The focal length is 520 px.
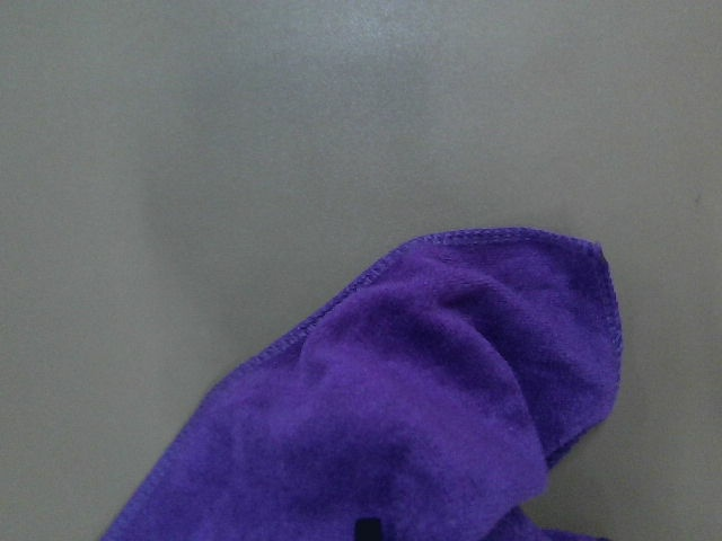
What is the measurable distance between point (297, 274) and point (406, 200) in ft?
0.173

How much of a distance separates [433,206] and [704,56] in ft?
0.415

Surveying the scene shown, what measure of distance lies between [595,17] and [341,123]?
0.368ft

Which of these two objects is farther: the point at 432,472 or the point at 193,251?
the point at 193,251

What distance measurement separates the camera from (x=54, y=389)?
0.678 ft

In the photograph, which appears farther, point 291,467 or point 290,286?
point 290,286

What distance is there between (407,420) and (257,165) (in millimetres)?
115

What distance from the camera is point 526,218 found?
0.208 meters

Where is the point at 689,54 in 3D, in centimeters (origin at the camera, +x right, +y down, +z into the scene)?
(13.3, -8.7, 21.1)

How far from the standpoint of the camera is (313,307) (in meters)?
0.207

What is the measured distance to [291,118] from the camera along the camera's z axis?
8.31 inches

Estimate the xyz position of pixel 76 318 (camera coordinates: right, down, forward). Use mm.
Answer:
(-114, 20, 208)

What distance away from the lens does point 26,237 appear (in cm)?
21.0

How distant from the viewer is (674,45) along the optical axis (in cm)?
21.1

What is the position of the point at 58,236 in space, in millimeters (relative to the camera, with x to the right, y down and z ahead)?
(-123, -13, 210)

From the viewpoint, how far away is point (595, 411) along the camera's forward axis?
0.637ft

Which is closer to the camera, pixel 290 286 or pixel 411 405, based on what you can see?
pixel 411 405

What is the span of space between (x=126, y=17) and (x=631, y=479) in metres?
0.274

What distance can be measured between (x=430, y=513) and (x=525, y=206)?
0.391ft

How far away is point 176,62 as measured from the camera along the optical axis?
213mm

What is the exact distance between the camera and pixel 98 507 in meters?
0.204
